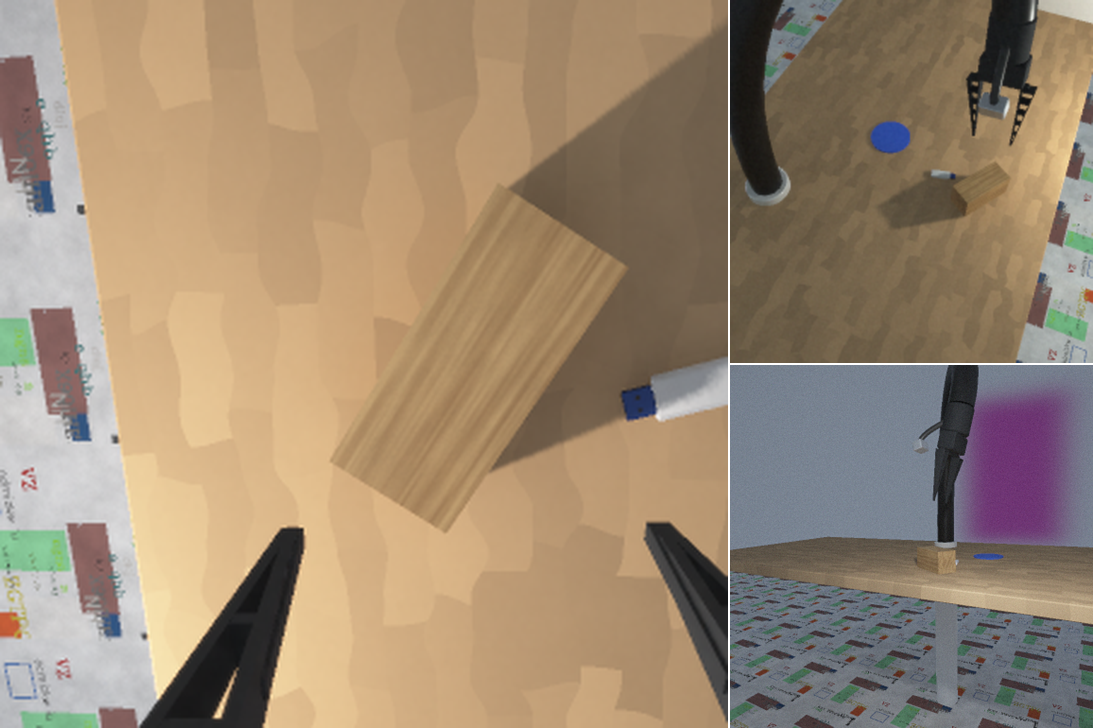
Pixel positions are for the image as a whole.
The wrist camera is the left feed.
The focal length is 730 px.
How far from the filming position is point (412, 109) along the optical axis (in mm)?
293

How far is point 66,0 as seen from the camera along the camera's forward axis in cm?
31.0

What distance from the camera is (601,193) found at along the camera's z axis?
0.284 meters

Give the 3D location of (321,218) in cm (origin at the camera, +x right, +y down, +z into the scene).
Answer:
(-1.6, -5.8, 30.5)

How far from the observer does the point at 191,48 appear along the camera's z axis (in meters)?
0.304

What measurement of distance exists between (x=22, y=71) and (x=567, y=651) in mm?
1008

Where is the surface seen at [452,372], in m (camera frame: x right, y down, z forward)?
(0.031, 0.003, 0.250)

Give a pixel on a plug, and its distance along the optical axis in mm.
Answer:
[695, 389], 280 mm

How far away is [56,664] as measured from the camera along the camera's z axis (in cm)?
115.3

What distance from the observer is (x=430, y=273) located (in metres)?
0.300

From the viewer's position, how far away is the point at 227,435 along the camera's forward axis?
326mm

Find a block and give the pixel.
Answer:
[476, 358]

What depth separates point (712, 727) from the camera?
0.307m
